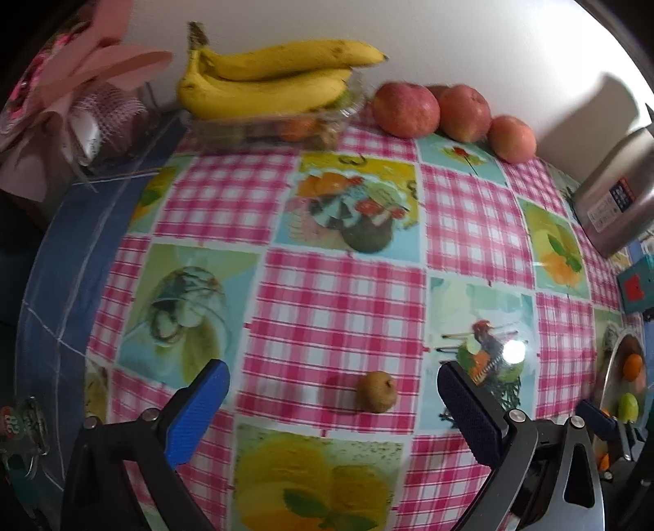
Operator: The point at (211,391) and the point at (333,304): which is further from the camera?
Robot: the point at (333,304)
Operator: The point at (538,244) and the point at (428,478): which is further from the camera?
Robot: the point at (538,244)
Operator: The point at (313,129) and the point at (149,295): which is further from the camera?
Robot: the point at (313,129)
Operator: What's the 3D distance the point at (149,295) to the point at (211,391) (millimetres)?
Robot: about 139 mm
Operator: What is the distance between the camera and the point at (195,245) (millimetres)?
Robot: about 188 mm
